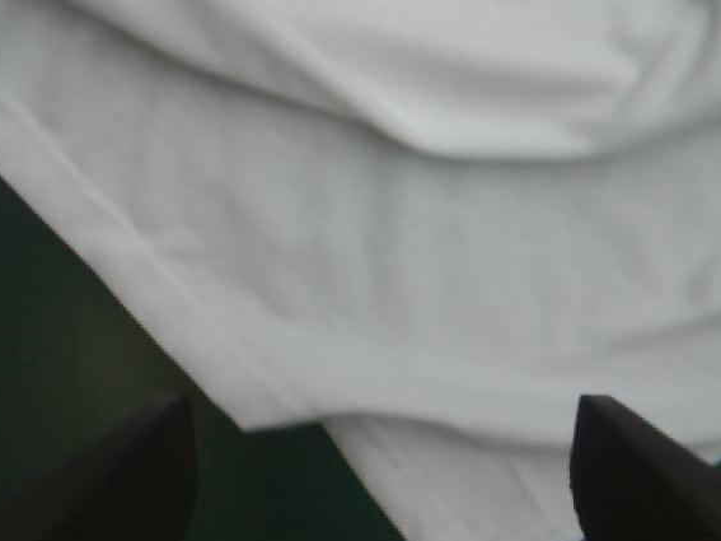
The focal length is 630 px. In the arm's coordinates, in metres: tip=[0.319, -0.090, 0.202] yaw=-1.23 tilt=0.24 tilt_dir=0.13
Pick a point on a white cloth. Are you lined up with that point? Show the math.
White cloth: at (429, 304)
Spot straight below the gripper: (370, 314)
Error right in the image ≈ 0.023 m
Error up in the image ≈ 0.003 m
Image right, in the arm's axes = (cos(yaw), sin(yaw)) = (cos(-1.23), sin(-1.23)) = (0.334, -0.942)
Image up, in the arm's axes = (-sin(yaw), cos(yaw)) = (0.942, 0.334)
Move = error right × image right + error up × image up = 0.023 × (0.334, -0.942) + 0.003 × (0.942, 0.334) = (0.011, -0.021) m
Target = tip + move = (0.319, -0.090) + (0.011, -0.021) = (0.330, -0.111) m
Distance to move = √(0.011² + (-0.021)²) = 0.024 m
Lined up (within 0.02 m)? 0.024 ≥ 0.02, so no
